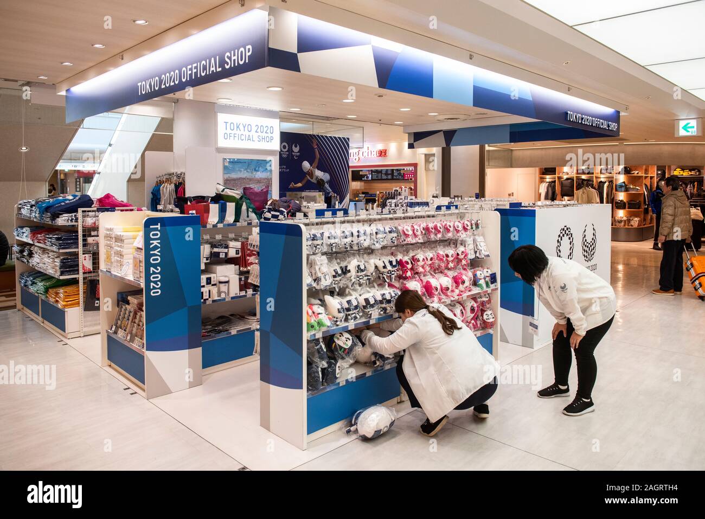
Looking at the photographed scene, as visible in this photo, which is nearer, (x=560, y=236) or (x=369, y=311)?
(x=369, y=311)

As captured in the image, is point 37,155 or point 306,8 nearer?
point 306,8

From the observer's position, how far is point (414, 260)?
4262 mm

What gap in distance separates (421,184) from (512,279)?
23.1 feet

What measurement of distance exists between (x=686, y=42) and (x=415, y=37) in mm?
2822

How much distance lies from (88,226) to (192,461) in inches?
146

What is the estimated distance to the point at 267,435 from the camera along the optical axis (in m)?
3.71

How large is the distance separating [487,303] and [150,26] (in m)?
3.70

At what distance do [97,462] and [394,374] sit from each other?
6.96 ft

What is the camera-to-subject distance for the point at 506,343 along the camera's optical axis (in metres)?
5.99

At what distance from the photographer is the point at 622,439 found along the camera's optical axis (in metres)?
3.63

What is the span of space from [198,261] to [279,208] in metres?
1.00

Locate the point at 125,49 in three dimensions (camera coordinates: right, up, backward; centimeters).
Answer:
(-210, 195, -494)

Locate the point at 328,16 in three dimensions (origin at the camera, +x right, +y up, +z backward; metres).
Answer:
(-0.17, 1.79, -3.93)

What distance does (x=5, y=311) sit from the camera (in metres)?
7.48

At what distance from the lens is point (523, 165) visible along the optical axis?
1806 cm

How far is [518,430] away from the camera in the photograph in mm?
3768

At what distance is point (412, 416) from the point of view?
4.03 metres

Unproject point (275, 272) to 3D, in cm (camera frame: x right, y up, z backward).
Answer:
(-53, -9, -366)

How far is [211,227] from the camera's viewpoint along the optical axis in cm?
503
